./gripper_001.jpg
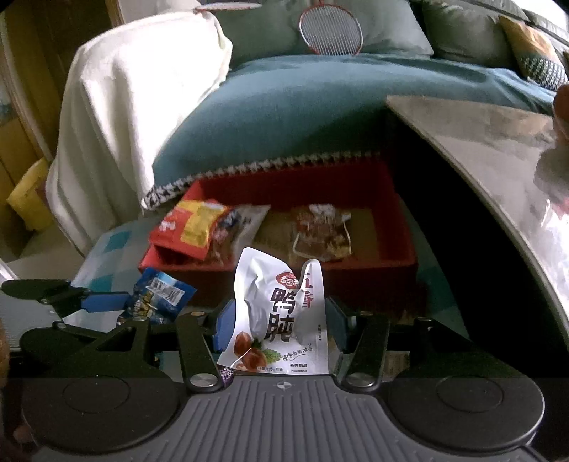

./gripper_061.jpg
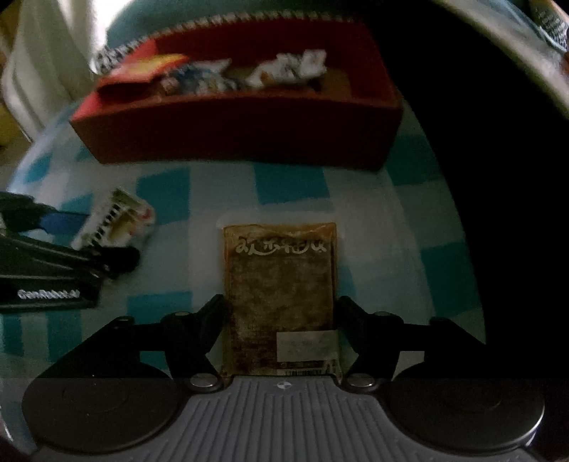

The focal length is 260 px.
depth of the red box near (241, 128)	18.5 centimetres
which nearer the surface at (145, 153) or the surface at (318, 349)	the surface at (318, 349)
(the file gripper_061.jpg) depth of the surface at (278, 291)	14.5 centimetres
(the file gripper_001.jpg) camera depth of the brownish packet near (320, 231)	30.8 centimetres
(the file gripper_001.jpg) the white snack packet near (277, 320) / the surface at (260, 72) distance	65.2 centimetres
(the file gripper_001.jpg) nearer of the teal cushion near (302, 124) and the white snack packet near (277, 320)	the white snack packet
